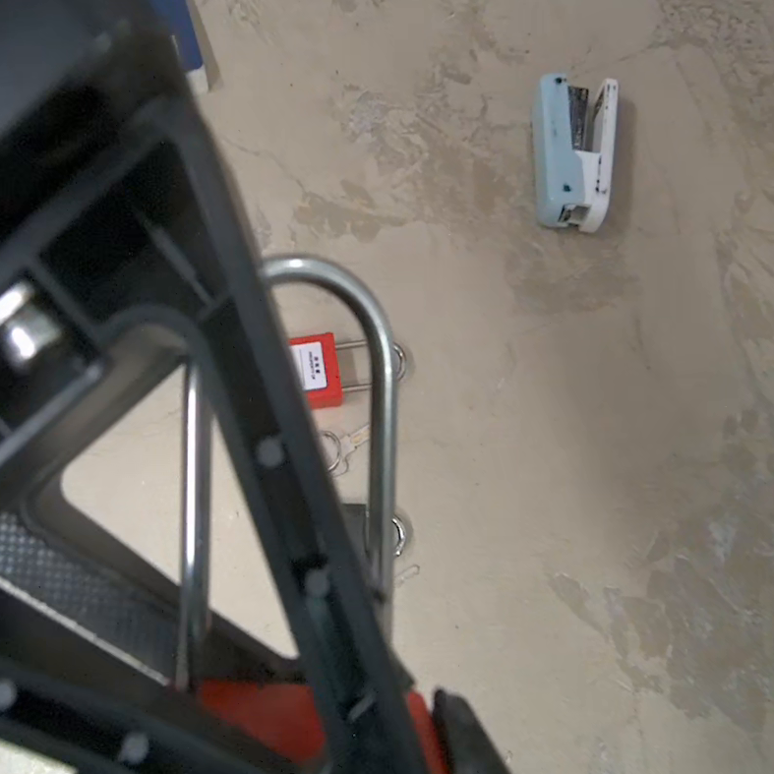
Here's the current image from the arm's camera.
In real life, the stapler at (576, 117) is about 3.6 inches long.
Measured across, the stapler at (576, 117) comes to 1.9 inches.
